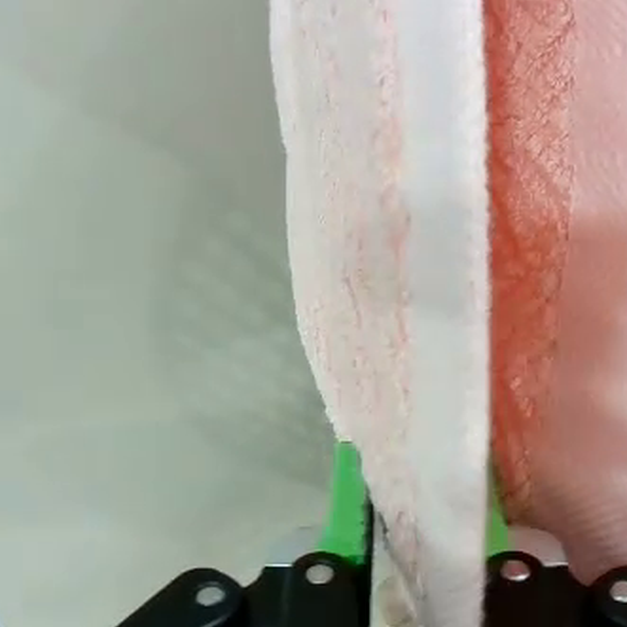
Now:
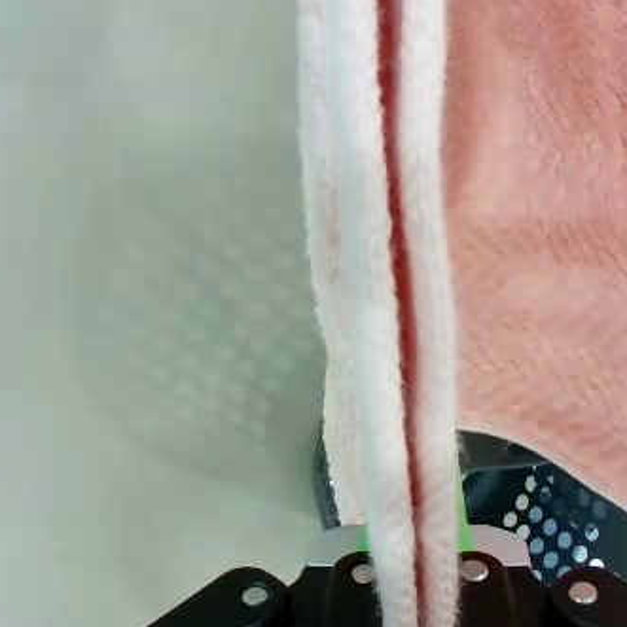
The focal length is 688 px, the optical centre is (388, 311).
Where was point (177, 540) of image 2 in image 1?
[255, 548]
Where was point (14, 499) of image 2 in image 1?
[87, 506]
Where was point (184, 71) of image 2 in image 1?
[261, 66]
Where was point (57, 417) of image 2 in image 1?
[133, 421]
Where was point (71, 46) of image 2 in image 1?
[144, 43]
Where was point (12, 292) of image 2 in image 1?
[87, 293]
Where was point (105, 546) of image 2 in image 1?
[180, 554]
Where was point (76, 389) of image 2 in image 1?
[153, 392]
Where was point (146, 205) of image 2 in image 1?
[225, 203]
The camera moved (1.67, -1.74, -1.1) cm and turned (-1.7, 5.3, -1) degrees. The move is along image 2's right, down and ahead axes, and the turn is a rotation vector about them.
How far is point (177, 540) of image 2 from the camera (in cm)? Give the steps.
Match in image 1: (255, 548)
Lens distortion: too large to triangulate
Depth by eye ≈ 55.5 cm
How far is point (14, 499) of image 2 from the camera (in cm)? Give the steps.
Match in image 1: (87, 506)
Lens distortion: too large to triangulate
Depth by eye ≈ 49.4 cm
